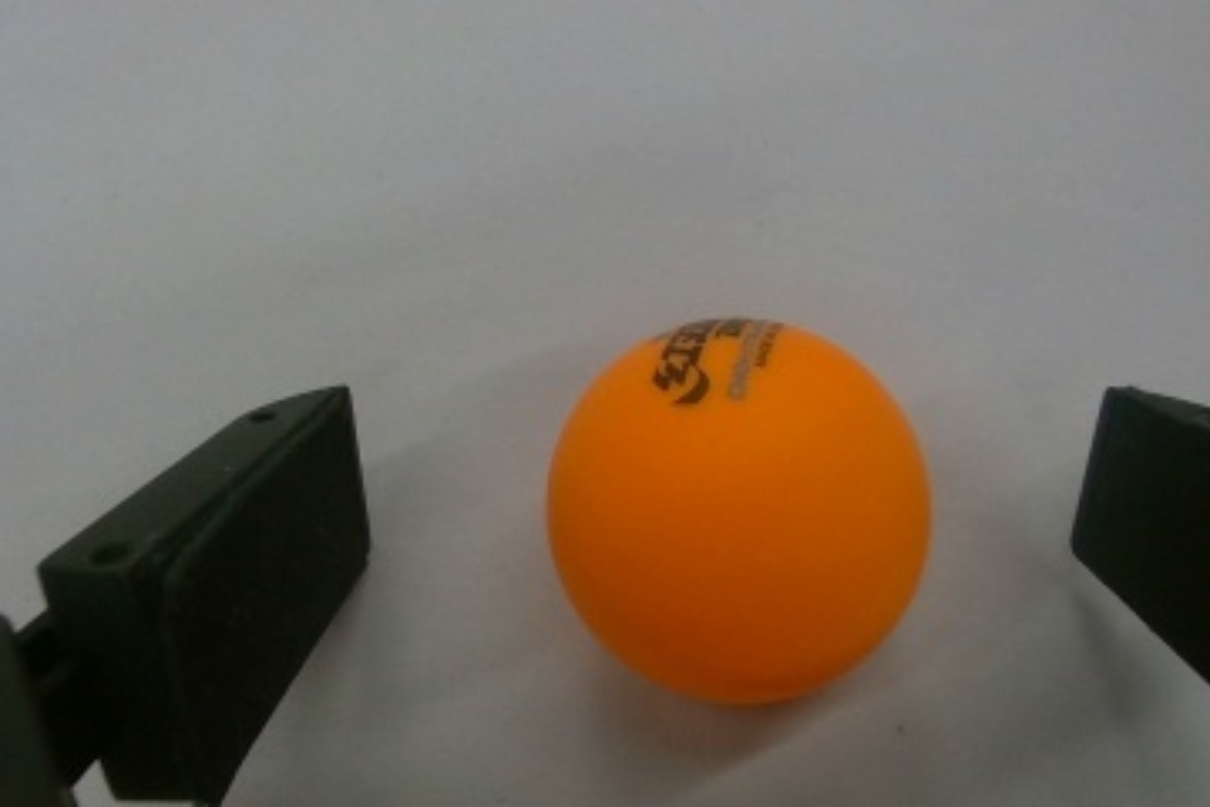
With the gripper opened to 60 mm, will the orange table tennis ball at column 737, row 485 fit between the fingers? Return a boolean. true
